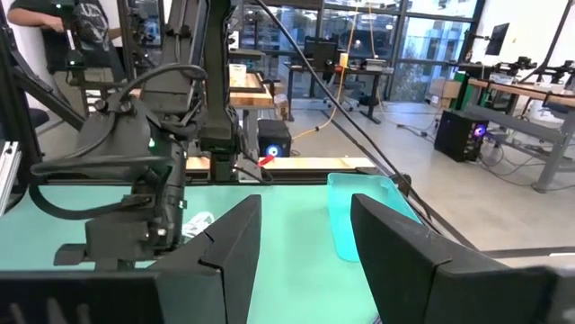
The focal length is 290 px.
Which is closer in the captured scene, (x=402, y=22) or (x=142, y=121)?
(x=142, y=121)

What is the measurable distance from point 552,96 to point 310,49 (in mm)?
2370

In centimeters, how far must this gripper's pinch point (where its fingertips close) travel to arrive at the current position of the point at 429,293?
5.3

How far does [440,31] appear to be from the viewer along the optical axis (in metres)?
4.448

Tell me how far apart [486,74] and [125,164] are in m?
3.913

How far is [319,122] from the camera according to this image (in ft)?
12.662

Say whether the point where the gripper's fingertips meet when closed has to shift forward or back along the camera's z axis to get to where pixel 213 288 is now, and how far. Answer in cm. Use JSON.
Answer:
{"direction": "back", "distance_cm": 5.5}

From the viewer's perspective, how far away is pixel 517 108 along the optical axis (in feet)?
10.924

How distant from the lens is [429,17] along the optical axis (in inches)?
171.17

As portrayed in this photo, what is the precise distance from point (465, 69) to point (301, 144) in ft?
7.173

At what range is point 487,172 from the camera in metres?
2.852

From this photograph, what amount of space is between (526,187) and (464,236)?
4.082 ft

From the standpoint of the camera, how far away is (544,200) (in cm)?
236.2

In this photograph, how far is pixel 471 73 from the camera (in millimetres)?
3415

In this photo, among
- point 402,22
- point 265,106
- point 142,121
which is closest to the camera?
point 142,121

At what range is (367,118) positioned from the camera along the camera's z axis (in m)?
4.370

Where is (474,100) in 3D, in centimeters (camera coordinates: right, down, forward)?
(222.9, -69.1, 340.6)

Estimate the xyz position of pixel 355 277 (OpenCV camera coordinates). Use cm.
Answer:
(9.7, 16.5, 40.6)

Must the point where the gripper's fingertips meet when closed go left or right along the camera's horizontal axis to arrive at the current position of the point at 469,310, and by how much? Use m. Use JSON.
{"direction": "right", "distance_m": 0.021}

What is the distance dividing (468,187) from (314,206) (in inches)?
98.26

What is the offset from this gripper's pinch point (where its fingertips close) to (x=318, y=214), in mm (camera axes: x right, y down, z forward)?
(49, 82, 423)

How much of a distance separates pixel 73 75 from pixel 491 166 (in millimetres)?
3600

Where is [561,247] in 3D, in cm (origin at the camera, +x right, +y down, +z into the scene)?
(172.9, 55.2, 181.2)

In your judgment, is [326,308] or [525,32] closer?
[326,308]

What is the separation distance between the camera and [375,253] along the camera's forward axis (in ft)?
0.283

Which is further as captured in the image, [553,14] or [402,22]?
[402,22]

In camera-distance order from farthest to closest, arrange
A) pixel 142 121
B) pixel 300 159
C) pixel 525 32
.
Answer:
pixel 525 32 → pixel 300 159 → pixel 142 121
